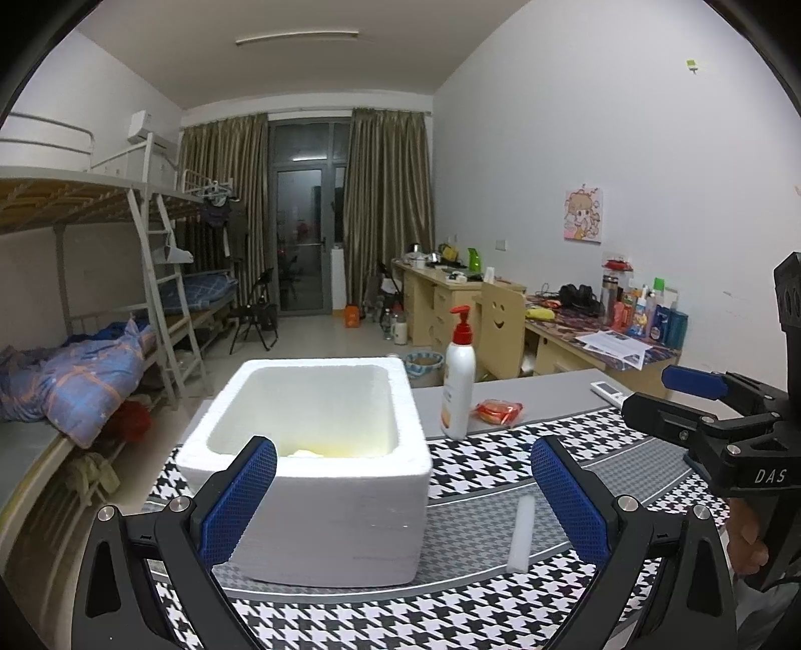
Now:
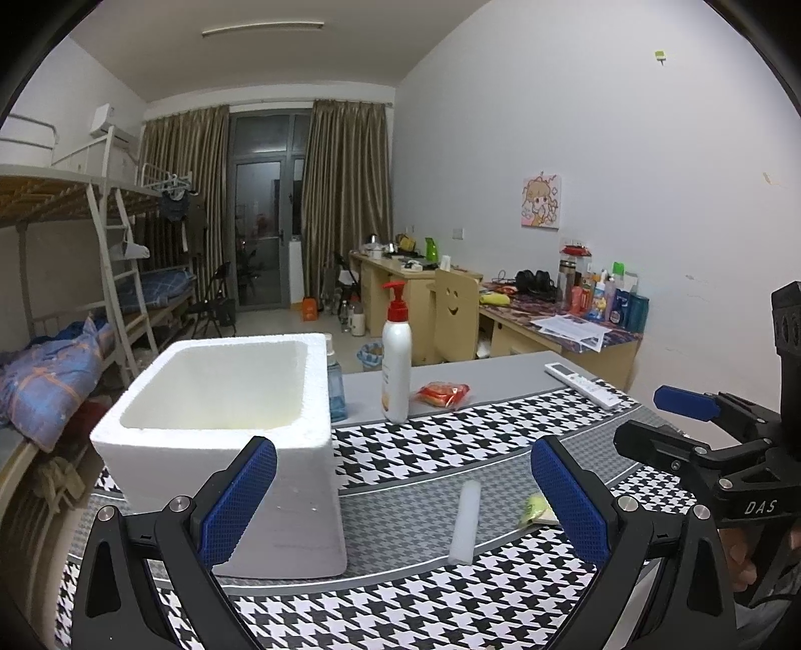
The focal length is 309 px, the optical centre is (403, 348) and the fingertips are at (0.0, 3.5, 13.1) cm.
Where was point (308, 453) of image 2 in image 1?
[411, 479]
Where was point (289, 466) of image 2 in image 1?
[390, 490]
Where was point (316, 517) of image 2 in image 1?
[406, 533]
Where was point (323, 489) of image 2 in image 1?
[418, 509]
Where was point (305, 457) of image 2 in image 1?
[408, 482]
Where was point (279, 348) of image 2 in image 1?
[357, 371]
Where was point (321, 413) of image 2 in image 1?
[419, 441]
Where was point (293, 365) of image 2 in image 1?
[371, 388]
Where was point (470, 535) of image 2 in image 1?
[525, 546]
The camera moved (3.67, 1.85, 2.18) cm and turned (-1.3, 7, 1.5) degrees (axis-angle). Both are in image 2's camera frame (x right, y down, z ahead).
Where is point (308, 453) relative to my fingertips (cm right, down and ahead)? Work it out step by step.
Match in image 1: (411, 479)
Lens distortion: too large to triangulate
Depth by eye: about 15.1 cm
Right of the camera: about -5.0 cm
Down from the camera: about 5.6 cm
From the fingertips = (right, down, depth) - fingertips = (-5.0, 5.6, 15.1) - (0.0, 3.5, 13.1) = (-5.0, 2.1, 2.0) cm
Would the fingertips close on that exact spot? no
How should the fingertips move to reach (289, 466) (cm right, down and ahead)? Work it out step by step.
Match in image 1: (390, 490)
Lens distortion: too large to triangulate
Depth by eye: about 15.1 cm
Right of the camera: about -6.2 cm
Down from the camera: about 6.4 cm
From the fingertips = (right, down, depth) - fingertips = (-6.2, 6.4, 15.1) - (0.0, 3.5, 13.1) = (-6.2, 2.9, 2.0) cm
Would the fingertips close on that exact spot? no
